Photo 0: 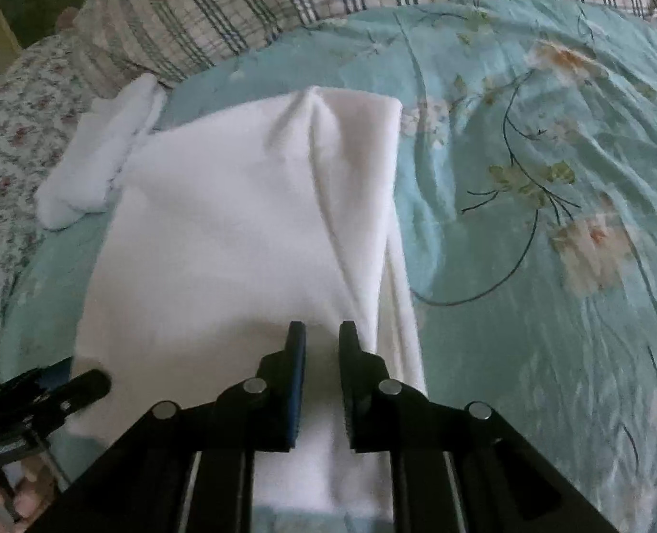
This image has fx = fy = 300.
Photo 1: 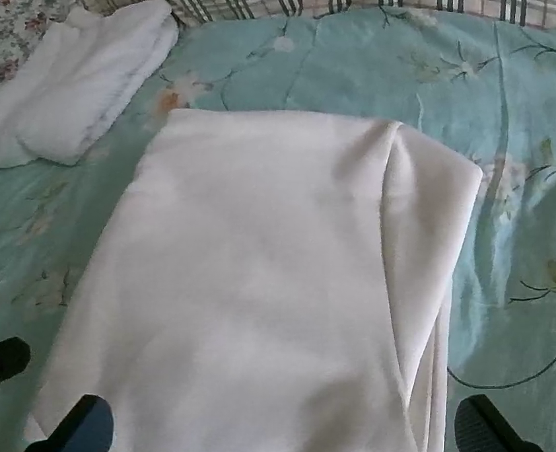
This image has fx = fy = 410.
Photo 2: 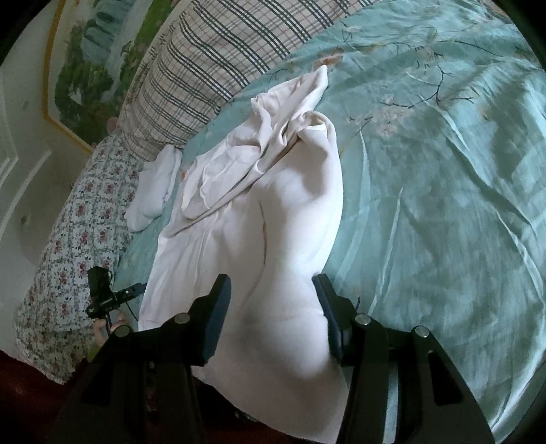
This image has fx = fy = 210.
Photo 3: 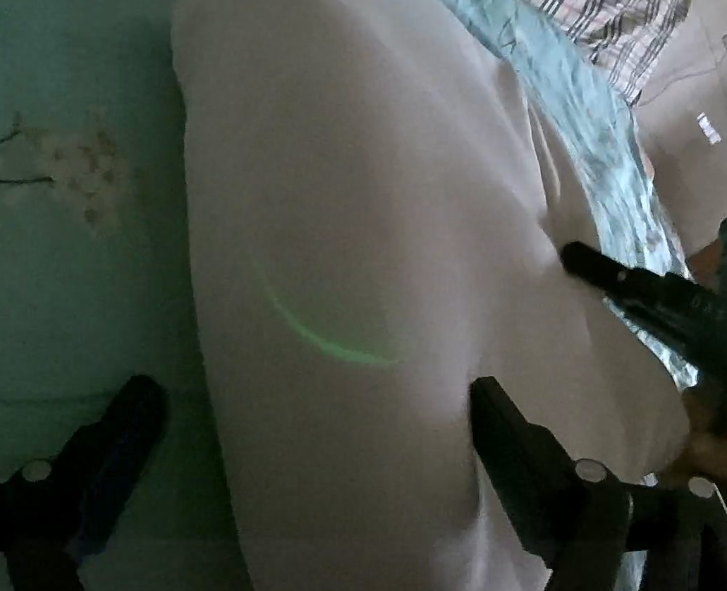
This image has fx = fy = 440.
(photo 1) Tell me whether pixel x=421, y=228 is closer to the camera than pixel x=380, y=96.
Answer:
yep
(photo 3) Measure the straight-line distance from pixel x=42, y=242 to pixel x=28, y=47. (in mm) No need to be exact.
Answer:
93 millimetres
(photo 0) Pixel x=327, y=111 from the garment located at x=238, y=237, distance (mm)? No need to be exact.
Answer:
approx 103 millimetres
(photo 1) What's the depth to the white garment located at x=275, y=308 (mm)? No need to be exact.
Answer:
I'd estimate 209 millimetres.
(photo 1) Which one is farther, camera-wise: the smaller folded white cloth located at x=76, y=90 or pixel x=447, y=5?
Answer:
The smaller folded white cloth located at x=76, y=90.
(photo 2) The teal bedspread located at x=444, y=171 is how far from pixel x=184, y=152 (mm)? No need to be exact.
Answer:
Approximately 831 millimetres.
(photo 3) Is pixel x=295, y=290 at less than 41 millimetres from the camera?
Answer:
nope
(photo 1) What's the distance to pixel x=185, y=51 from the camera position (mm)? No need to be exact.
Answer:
That's 562 millimetres.
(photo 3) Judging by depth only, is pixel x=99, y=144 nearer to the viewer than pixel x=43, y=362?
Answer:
nope
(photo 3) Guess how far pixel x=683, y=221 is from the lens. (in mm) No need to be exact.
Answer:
The camera is 1635 millimetres from pixel x=683, y=221.
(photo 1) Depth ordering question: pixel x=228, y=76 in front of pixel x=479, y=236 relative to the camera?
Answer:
nope
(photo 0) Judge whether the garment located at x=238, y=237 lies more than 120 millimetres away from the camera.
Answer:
yep
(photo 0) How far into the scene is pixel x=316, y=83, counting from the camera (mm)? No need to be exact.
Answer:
299 millimetres from the camera.
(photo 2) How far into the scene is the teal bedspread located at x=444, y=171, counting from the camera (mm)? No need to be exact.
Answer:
Roughly 88 millimetres from the viewpoint.
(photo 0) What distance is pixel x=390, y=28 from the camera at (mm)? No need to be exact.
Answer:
That's 283 millimetres.
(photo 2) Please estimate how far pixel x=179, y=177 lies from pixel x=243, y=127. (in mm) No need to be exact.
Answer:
It's about 407 millimetres.
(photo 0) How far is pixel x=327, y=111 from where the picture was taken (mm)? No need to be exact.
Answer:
Depth: 179 millimetres.
